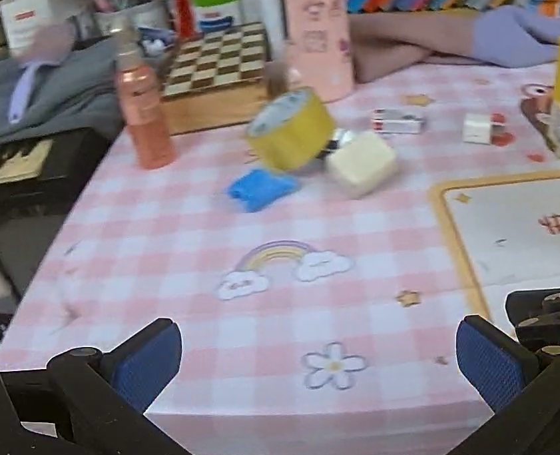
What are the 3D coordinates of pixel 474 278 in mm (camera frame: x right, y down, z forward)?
(142, 39, 344)

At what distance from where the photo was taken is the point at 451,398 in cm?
27.4

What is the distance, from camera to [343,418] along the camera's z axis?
11.04 inches

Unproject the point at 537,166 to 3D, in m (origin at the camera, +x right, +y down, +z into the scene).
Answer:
(0.252, -0.059, 0.441)

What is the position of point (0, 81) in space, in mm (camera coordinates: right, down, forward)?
(-447, -223, 677)

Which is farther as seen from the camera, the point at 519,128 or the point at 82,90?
the point at 82,90

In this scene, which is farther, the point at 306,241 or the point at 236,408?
the point at 306,241

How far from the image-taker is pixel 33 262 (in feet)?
3.85

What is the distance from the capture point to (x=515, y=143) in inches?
18.78

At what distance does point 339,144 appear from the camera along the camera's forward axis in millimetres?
470

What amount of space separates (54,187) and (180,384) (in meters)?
0.34

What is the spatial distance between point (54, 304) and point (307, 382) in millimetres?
224

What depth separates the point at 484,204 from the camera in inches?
16.10

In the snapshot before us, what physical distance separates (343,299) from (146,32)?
27.62 inches

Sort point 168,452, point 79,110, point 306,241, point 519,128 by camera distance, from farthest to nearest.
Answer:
point 79,110 > point 519,128 > point 306,241 > point 168,452

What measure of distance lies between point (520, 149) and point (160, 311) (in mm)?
380

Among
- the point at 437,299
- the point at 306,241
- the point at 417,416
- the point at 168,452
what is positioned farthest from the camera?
the point at 306,241

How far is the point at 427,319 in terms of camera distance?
324 millimetres

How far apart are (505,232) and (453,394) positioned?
0.16 m

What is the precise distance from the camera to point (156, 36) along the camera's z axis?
2.757 ft

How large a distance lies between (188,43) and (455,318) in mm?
598

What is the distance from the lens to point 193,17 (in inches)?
28.36

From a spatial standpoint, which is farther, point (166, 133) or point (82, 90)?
point (82, 90)
